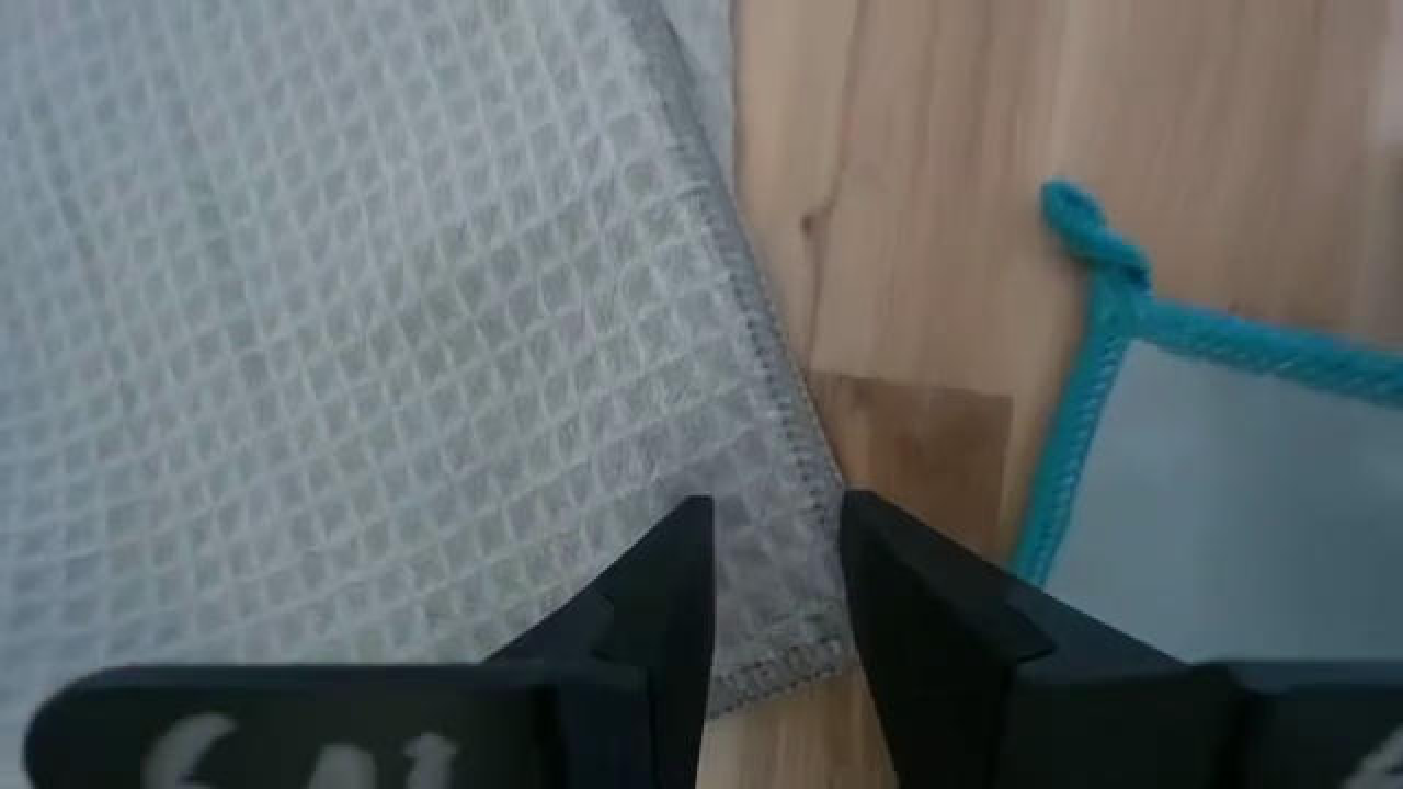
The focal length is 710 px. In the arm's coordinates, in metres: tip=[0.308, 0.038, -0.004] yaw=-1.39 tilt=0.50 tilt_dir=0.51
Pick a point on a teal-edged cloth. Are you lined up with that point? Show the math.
Teal-edged cloth: at (1215, 524)
Where the gripper would land: (775, 524)
Error right in the picture ~ 0.062 m
Error up in the picture ~ 0.001 m
Picture right, in the arm's axes = (cos(yaw), sin(yaw)) = (cos(-1.39), sin(-1.39)) = (0.180, -0.984)
Picture up, in the arm's axes = (-sin(yaw), cos(yaw)) = (0.984, 0.180)
Move = error right * picture right + error up * picture up = 0.062 * (0.180, -0.984) + 0.001 * (0.984, 0.180) = (0.012, -0.061) m
Goal = tip + move = (0.308, 0.038) + (0.012, -0.061) = (0.320, -0.023) m
Distance to move = sqrt(0.012**2 + (-0.061)**2) = 0.062 m
Lined up (within 0.02 m)? 0.062 >= 0.02, so no
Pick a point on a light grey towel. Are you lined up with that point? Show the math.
Light grey towel: at (391, 351)
Where the gripper would land: (775, 524)
Error right in the picture ~ -0.069 m
Error up in the picture ~ 0.030 m
Picture right, in the arm's axes = (cos(yaw), sin(yaw)) = (cos(-1.39), sin(-1.39)) = (0.180, -0.984)
Picture up, in the arm's axes = (-sin(yaw), cos(yaw)) = (0.984, 0.180)
Move = error right * picture right + error up * picture up = -0.069 * (0.180, -0.984) + 0.030 * (0.984, 0.180) = (0.017, 0.073) m
Goal = tip + move = (0.308, 0.038) + (0.017, 0.073) = (0.325, 0.111) m
Distance to move = sqrt(0.017**2 + 0.073**2) = 0.075 m
Lined up (within 0.02 m)? 0.075 >= 0.02, so no
